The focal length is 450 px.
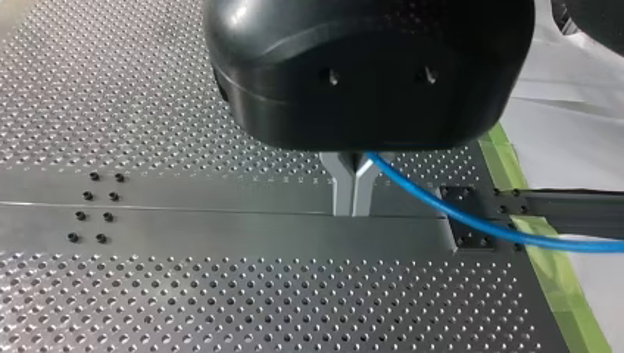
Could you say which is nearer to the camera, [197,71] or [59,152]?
[59,152]

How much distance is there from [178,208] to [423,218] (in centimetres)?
30.7

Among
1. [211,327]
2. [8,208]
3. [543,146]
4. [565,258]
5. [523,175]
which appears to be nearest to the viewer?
[211,327]

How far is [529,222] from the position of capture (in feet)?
1.945

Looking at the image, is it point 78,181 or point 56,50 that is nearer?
point 78,181

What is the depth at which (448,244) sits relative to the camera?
55.5cm

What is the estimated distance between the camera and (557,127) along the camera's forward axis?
732mm

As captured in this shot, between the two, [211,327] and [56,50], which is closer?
[211,327]

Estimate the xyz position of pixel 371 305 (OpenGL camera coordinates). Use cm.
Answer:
(6.0, -12.6, -49.2)

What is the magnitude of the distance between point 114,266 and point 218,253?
110 mm

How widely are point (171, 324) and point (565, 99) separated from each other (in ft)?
2.414

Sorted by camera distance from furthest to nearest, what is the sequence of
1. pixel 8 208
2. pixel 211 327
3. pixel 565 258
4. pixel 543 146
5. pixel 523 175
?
pixel 543 146 > pixel 523 175 > pixel 565 258 > pixel 8 208 > pixel 211 327

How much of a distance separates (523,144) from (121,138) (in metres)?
0.589

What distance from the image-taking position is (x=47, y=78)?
662 mm

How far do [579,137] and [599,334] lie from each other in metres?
0.346

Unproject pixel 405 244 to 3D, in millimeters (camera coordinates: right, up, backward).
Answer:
(108, -67, -548)

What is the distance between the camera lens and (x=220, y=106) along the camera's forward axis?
66.8 cm

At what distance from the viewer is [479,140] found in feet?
2.255

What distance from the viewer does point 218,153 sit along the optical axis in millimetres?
608

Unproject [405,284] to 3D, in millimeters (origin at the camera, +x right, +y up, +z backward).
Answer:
(101, -108, -513)

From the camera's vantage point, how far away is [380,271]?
20.48 inches

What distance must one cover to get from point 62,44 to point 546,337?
0.799m

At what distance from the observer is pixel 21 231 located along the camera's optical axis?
1.636 feet
